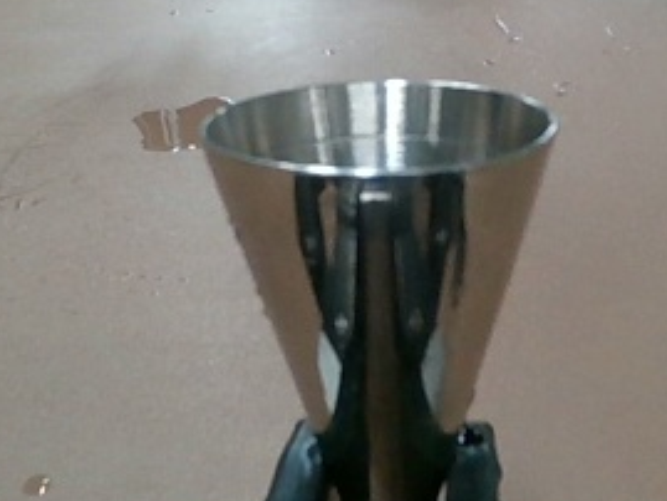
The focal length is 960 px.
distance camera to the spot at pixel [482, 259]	114 mm
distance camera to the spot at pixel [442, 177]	106 mm
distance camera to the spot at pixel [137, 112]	622 mm
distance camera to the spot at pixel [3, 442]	317 mm
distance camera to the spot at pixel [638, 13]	822 mm
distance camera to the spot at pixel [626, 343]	339 mm
